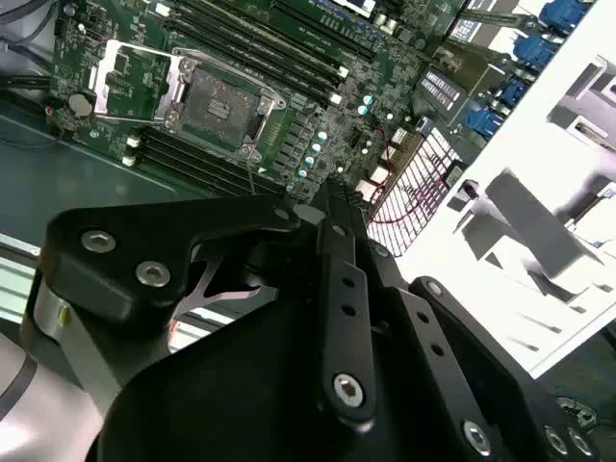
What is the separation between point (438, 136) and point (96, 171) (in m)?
0.296

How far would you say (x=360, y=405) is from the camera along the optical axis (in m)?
0.061

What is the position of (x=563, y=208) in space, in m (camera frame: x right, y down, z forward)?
(0.267, -0.022, 0.393)

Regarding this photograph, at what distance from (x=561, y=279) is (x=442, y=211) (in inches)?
4.98

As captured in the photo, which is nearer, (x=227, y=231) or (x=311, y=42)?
(x=227, y=231)

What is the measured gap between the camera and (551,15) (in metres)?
0.191

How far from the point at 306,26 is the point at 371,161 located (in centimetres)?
12.6

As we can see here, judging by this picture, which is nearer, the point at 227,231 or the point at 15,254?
the point at 227,231

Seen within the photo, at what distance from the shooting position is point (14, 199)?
0.277 m

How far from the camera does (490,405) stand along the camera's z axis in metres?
0.089

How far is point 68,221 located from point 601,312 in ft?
1.924

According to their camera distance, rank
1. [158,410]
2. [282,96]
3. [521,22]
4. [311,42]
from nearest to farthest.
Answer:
1. [158,410]
2. [521,22]
3. [311,42]
4. [282,96]

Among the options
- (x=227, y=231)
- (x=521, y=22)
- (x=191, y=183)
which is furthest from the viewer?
(x=191, y=183)

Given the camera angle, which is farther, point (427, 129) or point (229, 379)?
point (427, 129)

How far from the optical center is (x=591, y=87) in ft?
1.045

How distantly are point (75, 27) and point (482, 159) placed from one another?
1.076 feet

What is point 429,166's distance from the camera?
0.914 ft

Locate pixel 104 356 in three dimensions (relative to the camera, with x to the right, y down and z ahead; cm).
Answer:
(-3.4, 2.2, 6.4)

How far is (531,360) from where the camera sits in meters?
0.524

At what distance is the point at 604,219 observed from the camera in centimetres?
37.9

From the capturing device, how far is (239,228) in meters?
0.099

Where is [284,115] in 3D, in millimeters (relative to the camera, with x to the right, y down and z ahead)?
(-19, -101, 338)

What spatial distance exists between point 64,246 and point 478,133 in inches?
8.54
